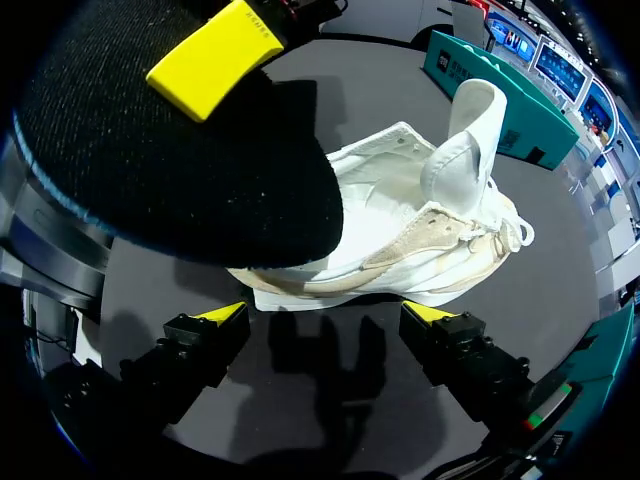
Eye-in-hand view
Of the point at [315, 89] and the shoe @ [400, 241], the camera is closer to the shoe @ [400, 241].
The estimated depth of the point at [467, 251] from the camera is 12.9 centimetres.
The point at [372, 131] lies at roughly 27.8 centimetres from the camera.
